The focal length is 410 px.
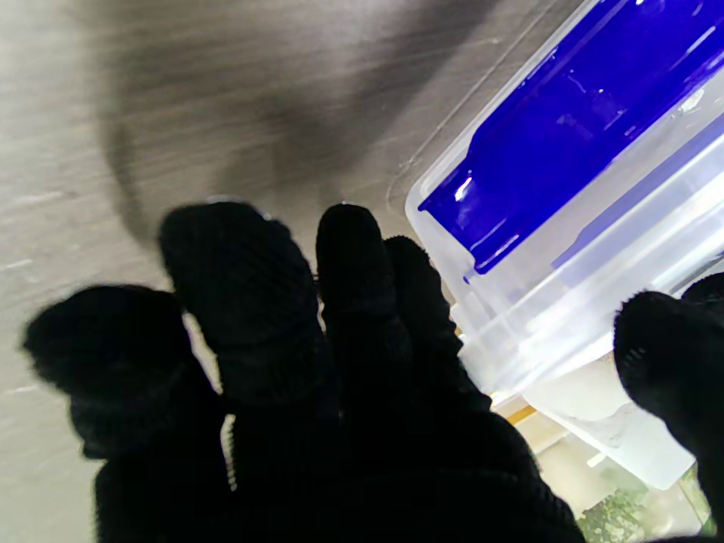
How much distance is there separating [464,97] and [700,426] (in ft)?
0.34

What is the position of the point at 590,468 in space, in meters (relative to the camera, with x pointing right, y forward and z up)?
(0.254, 0.449, -0.219)

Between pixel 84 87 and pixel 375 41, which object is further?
pixel 375 41

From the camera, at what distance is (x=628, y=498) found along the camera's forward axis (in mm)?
426

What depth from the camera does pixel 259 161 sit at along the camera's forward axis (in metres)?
0.11

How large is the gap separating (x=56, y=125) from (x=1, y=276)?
0.04 meters

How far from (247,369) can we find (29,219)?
0.220ft

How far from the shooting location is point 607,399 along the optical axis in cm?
50.8

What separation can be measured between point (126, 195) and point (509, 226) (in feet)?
0.34

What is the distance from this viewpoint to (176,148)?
94 mm

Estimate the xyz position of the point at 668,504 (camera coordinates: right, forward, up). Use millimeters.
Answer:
(320, 419, -243)

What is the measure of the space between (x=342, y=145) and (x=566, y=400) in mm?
509

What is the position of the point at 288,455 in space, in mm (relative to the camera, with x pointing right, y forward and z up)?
(-11, 62, -28)

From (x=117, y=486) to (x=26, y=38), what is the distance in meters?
0.07

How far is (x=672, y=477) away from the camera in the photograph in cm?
43.6

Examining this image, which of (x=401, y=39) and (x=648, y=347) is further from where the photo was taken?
(x=401, y=39)

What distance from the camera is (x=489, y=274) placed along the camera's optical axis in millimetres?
126

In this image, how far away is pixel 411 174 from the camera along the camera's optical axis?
0.14 meters

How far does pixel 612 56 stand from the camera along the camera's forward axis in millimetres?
105

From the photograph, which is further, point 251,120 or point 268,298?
point 251,120

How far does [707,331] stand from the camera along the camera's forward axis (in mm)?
68
